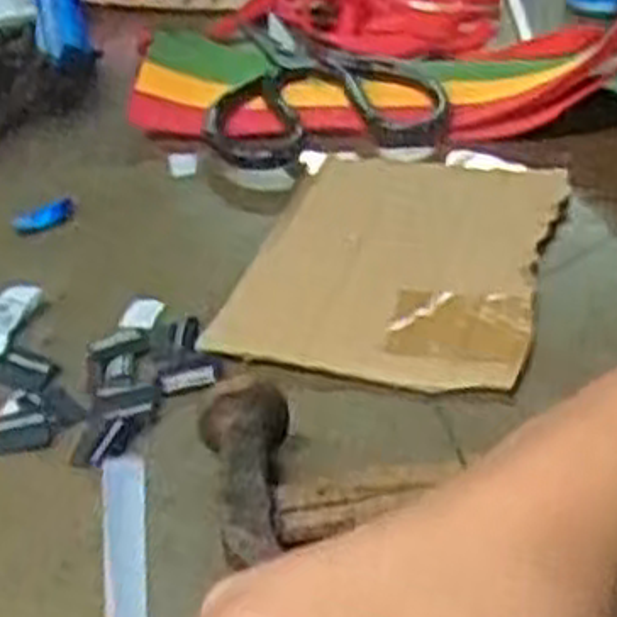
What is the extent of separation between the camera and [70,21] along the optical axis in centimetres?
80.0

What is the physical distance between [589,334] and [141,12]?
0.43 meters

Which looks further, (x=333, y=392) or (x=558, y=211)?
(x=558, y=211)

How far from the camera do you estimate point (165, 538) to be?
0.41m

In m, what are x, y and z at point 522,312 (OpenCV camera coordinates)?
(0.088, 0.002, 0.492)

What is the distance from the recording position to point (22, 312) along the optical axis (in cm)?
51.4

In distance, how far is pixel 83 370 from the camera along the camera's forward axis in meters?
0.49

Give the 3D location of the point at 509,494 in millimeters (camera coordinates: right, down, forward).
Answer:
(42, 38, 248)

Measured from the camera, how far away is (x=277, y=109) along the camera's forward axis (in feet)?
2.14

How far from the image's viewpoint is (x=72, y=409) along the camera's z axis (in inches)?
18.68

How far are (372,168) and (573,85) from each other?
0.385 ft

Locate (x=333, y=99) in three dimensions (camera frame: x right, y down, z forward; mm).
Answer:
(14, -113, 659)

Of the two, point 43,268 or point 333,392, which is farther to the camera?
point 43,268

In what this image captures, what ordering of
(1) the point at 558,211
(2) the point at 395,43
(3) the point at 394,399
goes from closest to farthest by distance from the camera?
(3) the point at 394,399
(1) the point at 558,211
(2) the point at 395,43

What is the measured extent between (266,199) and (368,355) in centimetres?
15.5

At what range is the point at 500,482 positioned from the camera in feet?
0.83

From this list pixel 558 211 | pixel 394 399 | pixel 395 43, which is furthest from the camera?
pixel 395 43

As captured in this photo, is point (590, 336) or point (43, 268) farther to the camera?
point (43, 268)

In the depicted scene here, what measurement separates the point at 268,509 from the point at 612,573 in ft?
0.54

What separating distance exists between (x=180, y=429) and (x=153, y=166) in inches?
8.30

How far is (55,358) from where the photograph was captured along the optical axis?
50.5cm

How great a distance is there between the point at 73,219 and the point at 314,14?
0.25 meters

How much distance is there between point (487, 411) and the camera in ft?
1.47
